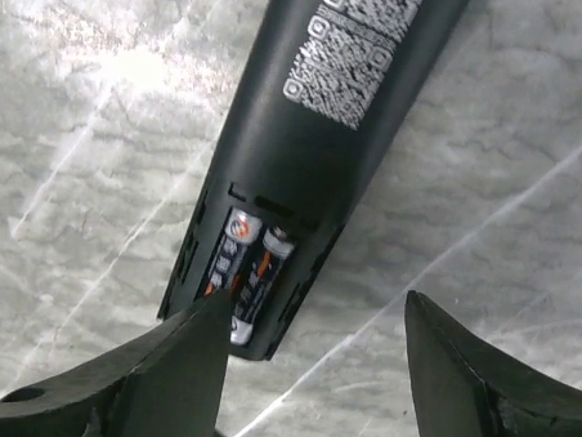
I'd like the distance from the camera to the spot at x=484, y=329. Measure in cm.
16.2 cm
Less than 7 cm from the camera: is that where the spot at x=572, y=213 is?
no
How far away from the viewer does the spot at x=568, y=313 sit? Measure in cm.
15.4 cm
